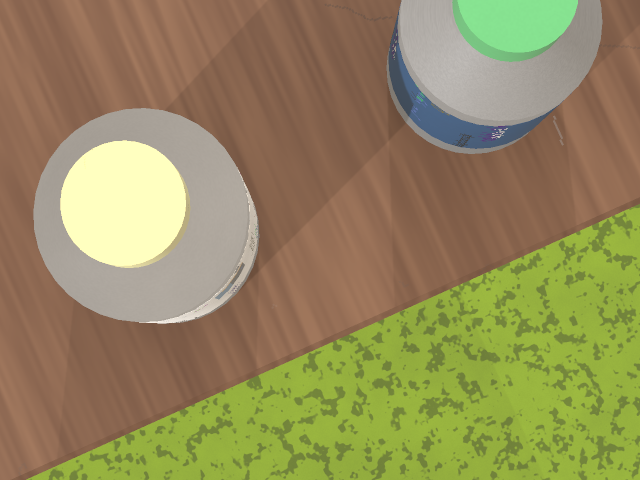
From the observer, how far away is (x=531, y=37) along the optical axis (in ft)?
1.250

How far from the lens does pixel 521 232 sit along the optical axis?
19.32 inches

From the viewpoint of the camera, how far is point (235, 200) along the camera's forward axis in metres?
0.403

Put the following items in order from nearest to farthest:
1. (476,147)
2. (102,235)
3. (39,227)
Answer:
(102,235), (39,227), (476,147)

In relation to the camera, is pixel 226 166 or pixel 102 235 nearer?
pixel 102 235

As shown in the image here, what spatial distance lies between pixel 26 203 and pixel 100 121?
95 millimetres

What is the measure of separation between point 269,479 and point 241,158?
69.6 cm

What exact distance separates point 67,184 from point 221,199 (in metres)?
0.044

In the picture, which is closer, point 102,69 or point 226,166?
point 226,166

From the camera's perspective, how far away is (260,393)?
1.160 meters

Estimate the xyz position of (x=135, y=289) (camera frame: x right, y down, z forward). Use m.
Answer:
(-0.047, 0.013, 0.393)

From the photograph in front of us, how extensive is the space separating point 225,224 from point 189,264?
0.048ft

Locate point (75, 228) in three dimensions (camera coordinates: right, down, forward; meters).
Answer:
(-0.058, -0.003, 0.370)

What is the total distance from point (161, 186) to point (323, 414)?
803 millimetres

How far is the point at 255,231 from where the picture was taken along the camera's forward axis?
18.00 inches

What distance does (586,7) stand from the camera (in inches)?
16.03

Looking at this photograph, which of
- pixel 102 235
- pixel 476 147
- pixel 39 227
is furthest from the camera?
pixel 476 147

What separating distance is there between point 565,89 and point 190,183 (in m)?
0.104

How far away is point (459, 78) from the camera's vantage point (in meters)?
0.405

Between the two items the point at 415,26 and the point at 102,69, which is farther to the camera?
the point at 102,69

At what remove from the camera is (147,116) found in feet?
1.326

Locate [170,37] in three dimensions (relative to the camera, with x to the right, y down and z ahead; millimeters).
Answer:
(-48, -65, 494)

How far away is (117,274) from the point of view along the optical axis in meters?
0.388
